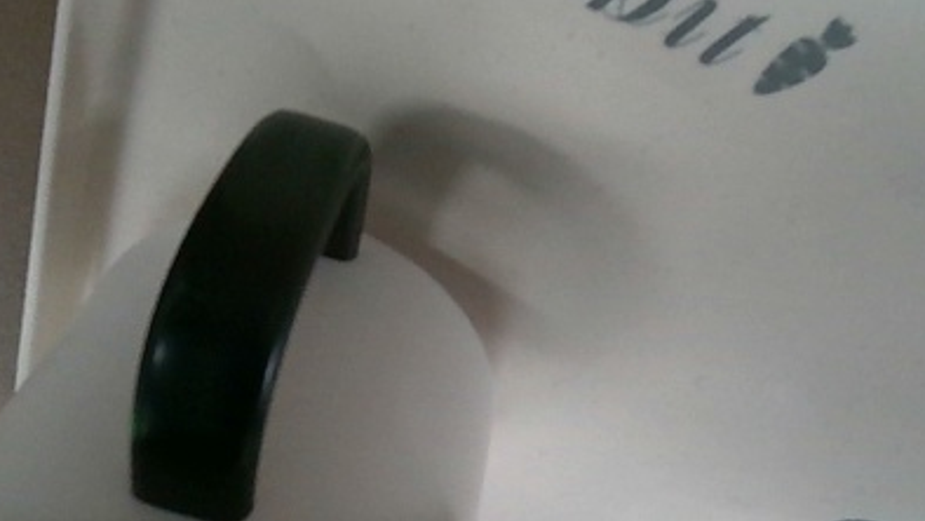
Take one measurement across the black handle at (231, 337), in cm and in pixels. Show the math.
Physical span ~ 5.7 cm
Opposite edges: (162, 508), (321, 119)
Span in pixels = sqrt((321 - 162)**2 + (508 - 119)**2) = 420 px
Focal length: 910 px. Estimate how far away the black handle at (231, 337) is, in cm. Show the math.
Distance = focal length * physical span / span in pixels = 910 * 5.7 / 420 = 12.3 cm
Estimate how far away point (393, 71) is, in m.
0.156
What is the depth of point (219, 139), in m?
0.169
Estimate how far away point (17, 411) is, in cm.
13.4
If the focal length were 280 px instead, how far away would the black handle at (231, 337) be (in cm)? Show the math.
Distance = focal length * physical span / span in pixels = 280 * 5.7 / 420 = 3.8 cm
